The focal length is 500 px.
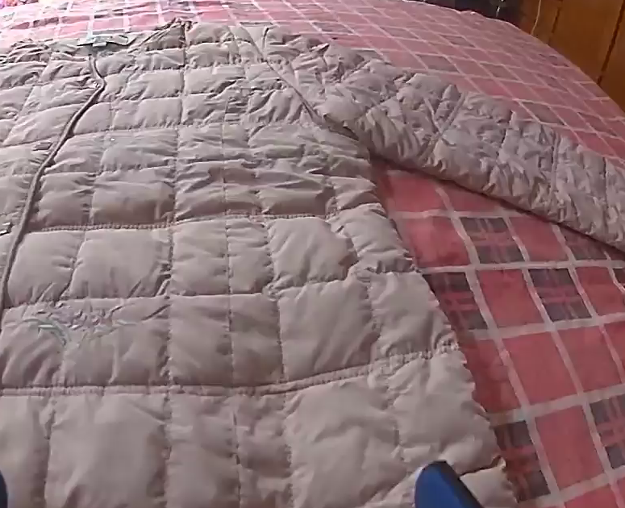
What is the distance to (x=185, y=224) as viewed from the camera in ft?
0.946

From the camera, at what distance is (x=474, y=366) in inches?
10.58

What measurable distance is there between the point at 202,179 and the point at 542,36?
88.48 inches

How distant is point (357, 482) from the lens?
0.196m

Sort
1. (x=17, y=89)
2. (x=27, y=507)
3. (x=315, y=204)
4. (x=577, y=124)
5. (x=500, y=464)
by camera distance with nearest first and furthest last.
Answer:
(x=27, y=507) → (x=500, y=464) → (x=315, y=204) → (x=17, y=89) → (x=577, y=124)

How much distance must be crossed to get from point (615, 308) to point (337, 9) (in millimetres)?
534

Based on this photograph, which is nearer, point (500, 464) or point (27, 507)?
point (27, 507)

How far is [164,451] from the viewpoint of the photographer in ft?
0.627

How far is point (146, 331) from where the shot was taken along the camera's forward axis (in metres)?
0.231

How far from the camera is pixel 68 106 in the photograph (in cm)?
37.3

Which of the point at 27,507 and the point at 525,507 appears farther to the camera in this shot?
the point at 525,507

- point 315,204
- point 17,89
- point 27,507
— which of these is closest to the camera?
point 27,507

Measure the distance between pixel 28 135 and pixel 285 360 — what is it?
0.273m

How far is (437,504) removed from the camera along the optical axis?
9.6cm

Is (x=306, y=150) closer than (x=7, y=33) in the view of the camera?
Yes

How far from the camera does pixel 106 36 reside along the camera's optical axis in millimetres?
497

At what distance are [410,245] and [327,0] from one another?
526 millimetres

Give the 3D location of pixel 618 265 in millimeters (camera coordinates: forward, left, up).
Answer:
(361, -260, 1)

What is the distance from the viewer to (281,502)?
0.186 m

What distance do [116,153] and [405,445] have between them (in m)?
0.267

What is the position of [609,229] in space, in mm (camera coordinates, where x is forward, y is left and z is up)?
(365, -252, 30)

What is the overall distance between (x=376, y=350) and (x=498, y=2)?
2338 mm

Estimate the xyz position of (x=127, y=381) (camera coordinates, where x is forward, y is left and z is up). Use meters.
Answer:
(0.211, 0.084, -0.058)
